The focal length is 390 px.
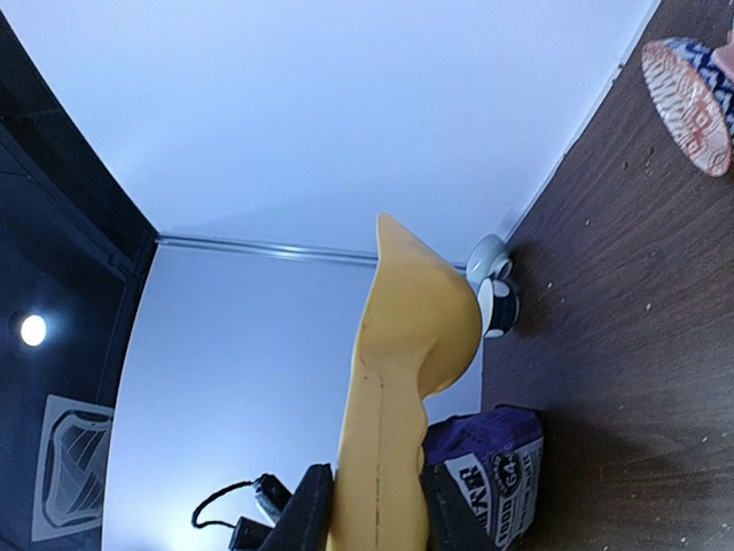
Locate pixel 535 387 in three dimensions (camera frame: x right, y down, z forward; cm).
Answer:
(26.5, 18.7, 58.2)

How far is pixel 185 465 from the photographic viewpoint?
798 millimetres

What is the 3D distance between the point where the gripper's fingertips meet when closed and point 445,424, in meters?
0.39

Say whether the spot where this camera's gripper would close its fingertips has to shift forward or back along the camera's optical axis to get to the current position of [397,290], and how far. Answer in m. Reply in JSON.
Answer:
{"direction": "forward", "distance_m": 0.040}

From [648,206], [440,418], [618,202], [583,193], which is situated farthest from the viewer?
[440,418]

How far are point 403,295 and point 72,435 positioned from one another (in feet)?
8.69

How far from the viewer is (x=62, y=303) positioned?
74.89 inches

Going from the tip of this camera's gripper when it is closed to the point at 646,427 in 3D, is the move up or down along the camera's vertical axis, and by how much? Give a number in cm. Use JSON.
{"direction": "down", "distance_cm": 9.7}

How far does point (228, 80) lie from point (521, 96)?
0.45 m

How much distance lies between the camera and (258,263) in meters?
1.02

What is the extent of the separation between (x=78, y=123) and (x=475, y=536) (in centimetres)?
91.8

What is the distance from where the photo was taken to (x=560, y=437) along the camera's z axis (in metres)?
0.46

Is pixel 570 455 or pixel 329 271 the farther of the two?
pixel 329 271

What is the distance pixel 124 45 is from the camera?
451mm

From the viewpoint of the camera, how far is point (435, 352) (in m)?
0.13

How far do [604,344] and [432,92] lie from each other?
1.355 feet

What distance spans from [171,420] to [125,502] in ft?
0.90

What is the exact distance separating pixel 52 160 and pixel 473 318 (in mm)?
2582

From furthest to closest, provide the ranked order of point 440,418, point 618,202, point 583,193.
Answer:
1. point 440,418
2. point 583,193
3. point 618,202

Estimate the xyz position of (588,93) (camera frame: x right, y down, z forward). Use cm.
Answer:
(30.7, -25.5, 45.6)

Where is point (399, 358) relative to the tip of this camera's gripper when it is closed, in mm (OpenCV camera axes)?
(6, -29, 24)

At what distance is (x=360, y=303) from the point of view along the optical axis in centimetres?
100.4

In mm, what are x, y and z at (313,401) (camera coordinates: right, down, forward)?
(-142, 306, 893)

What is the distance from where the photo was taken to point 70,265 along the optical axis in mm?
1958

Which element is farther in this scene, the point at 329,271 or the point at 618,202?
the point at 329,271

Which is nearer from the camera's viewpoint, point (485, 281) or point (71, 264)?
point (485, 281)

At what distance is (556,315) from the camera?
21.32 inches
